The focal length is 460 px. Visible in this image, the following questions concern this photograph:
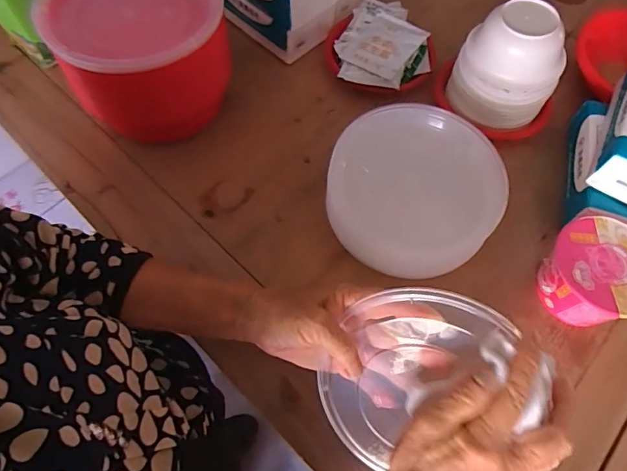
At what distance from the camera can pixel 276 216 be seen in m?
0.507

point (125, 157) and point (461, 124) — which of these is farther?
point (125, 157)

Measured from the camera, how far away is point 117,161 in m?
0.538

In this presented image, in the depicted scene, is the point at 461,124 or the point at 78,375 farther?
the point at 461,124

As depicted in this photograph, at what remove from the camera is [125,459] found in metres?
0.309

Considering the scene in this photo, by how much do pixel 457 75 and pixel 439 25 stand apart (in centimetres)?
14.5

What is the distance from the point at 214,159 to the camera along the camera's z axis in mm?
542

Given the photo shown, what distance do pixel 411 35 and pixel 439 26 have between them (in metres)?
0.088

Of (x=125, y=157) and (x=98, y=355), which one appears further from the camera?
(x=125, y=157)

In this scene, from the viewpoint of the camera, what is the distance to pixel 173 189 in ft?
1.716

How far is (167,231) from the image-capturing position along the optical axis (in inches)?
19.46

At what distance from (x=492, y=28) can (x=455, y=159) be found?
0.505 feet

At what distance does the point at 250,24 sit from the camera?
0.613 m

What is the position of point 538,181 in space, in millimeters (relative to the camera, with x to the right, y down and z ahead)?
(262, -63, 523)

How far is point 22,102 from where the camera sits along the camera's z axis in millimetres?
571

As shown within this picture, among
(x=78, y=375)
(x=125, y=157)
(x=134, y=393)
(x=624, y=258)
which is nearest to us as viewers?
(x=78, y=375)

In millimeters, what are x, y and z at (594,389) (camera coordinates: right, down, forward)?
(264, 144, 430)

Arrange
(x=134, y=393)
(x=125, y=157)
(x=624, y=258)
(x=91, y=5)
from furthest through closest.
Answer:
(x=125, y=157) → (x=91, y=5) → (x=624, y=258) → (x=134, y=393)

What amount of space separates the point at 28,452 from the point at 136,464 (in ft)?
0.305

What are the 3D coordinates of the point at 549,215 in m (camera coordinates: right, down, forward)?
(0.265, -0.023, 0.509)

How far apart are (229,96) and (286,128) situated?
8.9 centimetres

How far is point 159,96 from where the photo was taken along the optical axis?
449mm

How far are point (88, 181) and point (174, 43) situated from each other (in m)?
0.196
